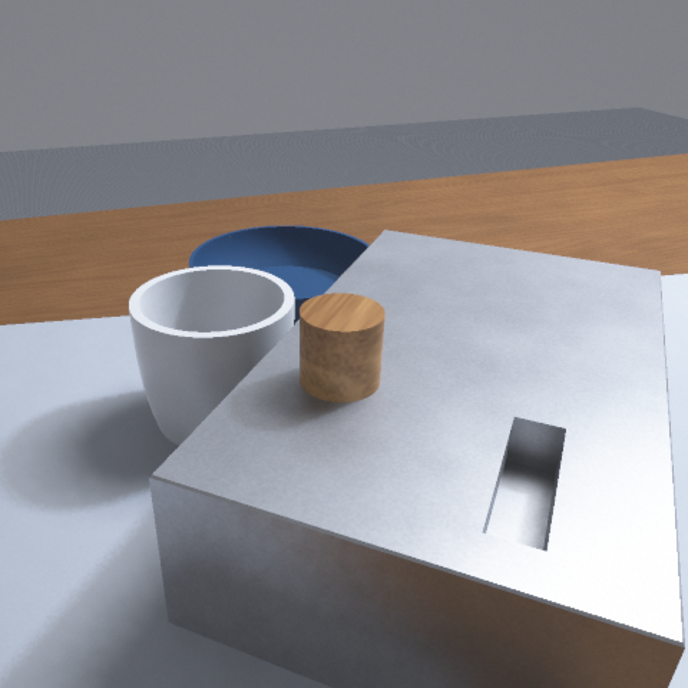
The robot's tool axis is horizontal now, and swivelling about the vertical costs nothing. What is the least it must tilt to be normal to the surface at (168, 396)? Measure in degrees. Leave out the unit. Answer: 5
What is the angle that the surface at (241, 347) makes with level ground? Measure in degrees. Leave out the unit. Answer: 90
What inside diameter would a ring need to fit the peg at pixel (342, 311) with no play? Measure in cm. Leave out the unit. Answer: 2
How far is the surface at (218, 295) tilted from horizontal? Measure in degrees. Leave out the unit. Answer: 89
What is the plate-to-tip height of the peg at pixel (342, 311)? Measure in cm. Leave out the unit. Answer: 2
